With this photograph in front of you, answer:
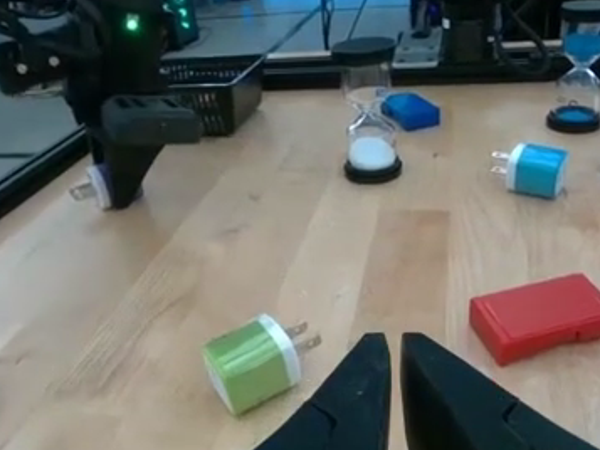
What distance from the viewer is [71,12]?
36.7cm

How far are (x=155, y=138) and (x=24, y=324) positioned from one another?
0.133 m

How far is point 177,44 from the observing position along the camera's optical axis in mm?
4474

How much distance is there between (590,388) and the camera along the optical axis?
222mm

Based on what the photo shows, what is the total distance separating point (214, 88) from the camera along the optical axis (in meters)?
0.518

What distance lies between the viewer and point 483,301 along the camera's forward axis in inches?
10.09

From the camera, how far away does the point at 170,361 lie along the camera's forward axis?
275 millimetres

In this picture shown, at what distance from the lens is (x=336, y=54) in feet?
1.287

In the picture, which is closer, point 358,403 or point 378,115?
point 358,403

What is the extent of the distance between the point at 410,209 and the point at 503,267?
0.294ft

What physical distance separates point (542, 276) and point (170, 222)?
0.257 metres

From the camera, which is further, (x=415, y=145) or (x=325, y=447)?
(x=415, y=145)

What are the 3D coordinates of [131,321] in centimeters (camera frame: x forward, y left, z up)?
(30.9, 9.4, -5.4)

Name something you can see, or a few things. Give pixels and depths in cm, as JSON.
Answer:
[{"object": "green plug", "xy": [251, 365], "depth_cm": 22.7}, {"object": "red block", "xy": [545, 313], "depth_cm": 24.5}]

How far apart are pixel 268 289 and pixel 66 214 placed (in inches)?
8.25

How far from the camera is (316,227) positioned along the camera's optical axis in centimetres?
37.1

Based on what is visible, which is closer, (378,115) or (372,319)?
(372,319)

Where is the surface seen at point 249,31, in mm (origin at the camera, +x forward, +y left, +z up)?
(4684, 411, 1618)
